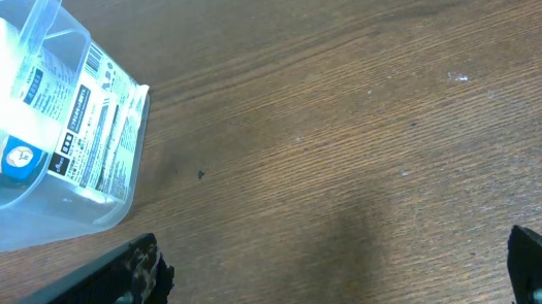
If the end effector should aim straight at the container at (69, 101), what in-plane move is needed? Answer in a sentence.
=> It needs 13.6 centimetres left and 1.1 centimetres up.
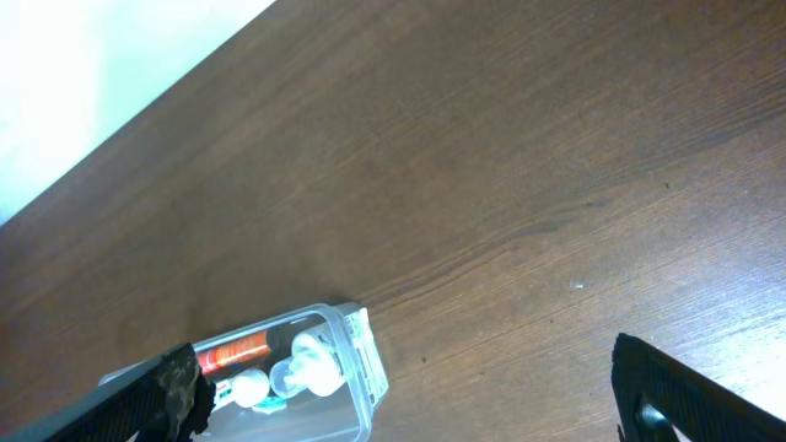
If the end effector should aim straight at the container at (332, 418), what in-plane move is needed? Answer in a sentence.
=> It needs 6.9 centimetres left and 33.6 centimetres down.
